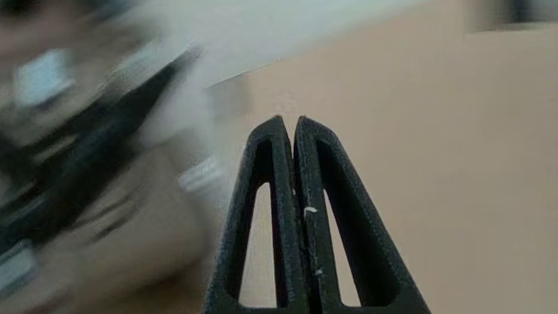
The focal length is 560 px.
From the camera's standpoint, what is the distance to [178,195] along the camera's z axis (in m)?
1.06

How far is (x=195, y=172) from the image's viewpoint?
0.99m

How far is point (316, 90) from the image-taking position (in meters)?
0.39

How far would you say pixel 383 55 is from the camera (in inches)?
13.54

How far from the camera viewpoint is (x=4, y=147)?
473 millimetres

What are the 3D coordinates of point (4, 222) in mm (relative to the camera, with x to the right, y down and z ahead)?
(-245, 58, 483)

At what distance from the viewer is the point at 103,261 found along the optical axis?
96.8cm

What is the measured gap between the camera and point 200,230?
3.484 feet

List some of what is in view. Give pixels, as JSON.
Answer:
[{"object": "box lid", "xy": [469, 187]}]

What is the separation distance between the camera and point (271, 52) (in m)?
0.65
